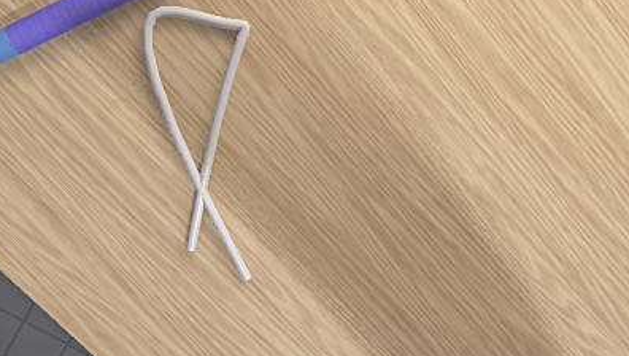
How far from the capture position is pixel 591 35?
35.9 cm

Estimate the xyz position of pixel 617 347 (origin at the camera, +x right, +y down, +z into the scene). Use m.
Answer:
(0.186, 0.107, 0.412)

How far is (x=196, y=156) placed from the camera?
1.140ft

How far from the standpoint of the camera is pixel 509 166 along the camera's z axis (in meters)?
0.372

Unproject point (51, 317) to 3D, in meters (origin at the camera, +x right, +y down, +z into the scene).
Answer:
(-0.166, 0.088, 0.361)

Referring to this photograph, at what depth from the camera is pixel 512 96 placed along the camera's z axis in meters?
0.362

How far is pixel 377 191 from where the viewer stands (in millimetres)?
366

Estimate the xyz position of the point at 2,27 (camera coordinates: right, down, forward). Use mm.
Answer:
(-172, -83, 316)

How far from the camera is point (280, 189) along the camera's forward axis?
35.9 cm

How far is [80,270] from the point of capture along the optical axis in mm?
356

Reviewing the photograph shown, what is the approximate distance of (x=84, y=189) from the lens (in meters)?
0.344

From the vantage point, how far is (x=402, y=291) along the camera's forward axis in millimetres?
385
